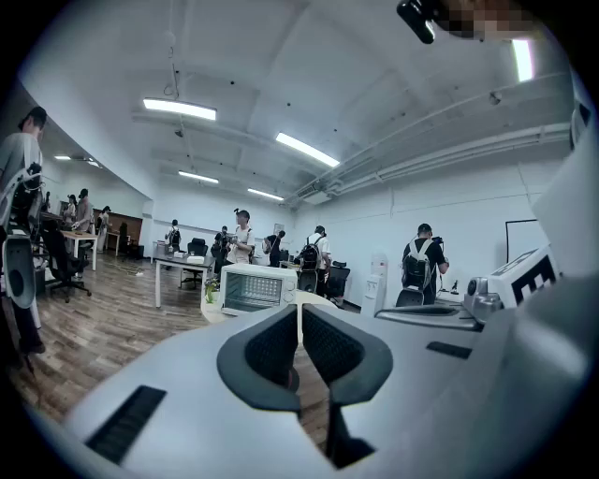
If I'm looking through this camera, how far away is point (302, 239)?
~548.1 cm
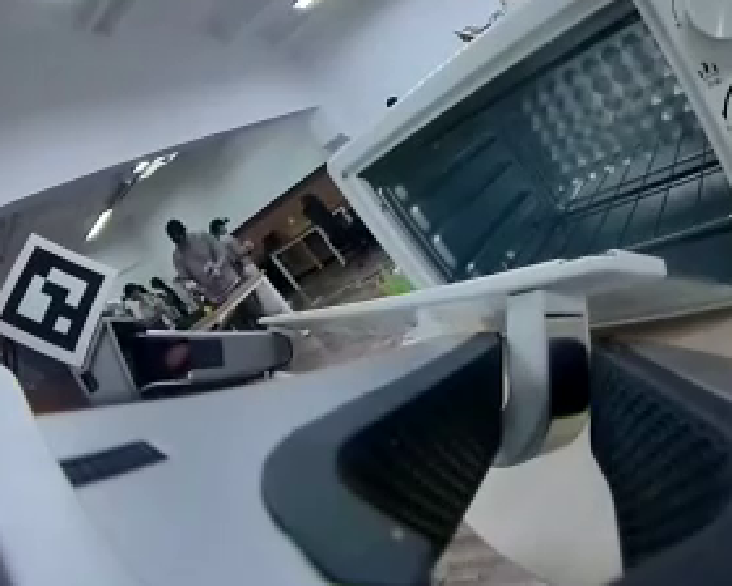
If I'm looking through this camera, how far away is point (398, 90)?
~472.5 cm
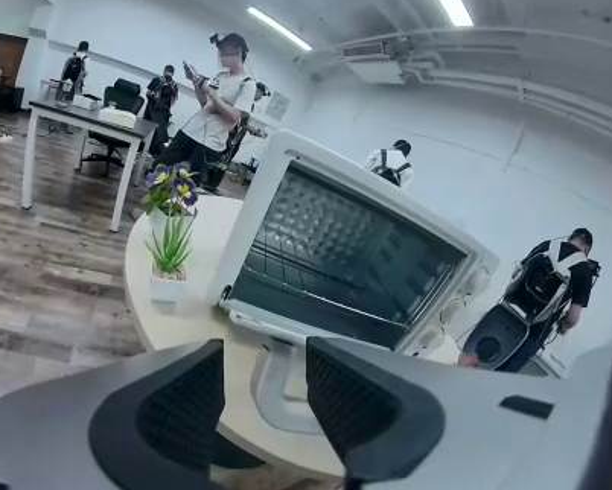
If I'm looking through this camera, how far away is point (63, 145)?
~179.2 cm
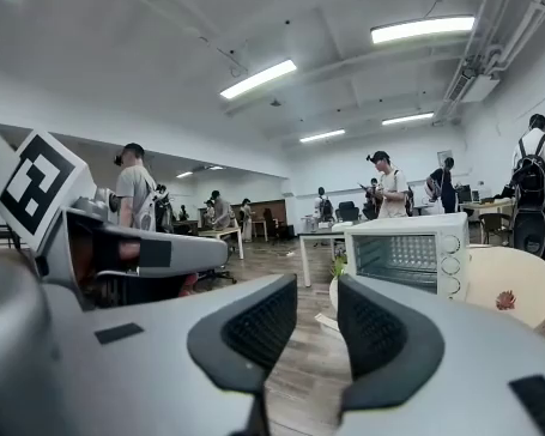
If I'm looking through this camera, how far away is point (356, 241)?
~67.5 cm
